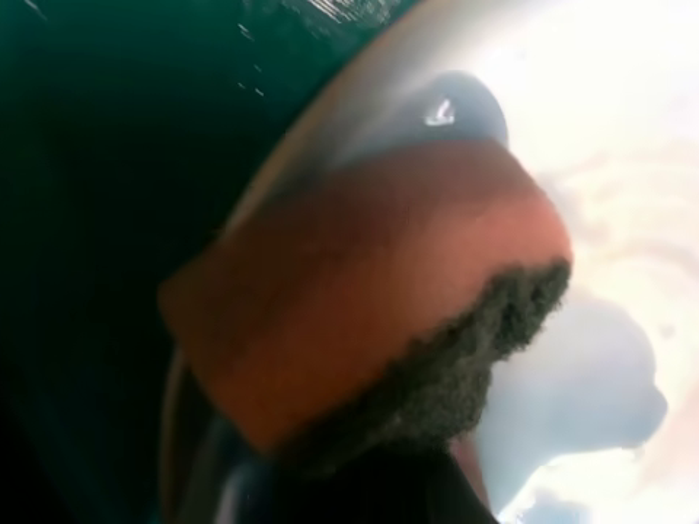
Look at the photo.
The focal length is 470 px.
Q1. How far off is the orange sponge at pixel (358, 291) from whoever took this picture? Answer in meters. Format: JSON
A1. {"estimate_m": 0.079}

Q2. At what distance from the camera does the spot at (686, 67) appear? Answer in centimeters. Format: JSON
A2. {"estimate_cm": 8.6}

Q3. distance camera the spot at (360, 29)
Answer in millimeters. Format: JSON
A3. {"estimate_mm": 73}

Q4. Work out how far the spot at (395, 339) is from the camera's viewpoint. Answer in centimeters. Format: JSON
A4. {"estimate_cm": 8.0}

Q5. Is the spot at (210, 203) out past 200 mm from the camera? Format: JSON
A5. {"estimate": false}

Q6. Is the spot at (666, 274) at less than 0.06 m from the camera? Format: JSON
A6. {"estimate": false}

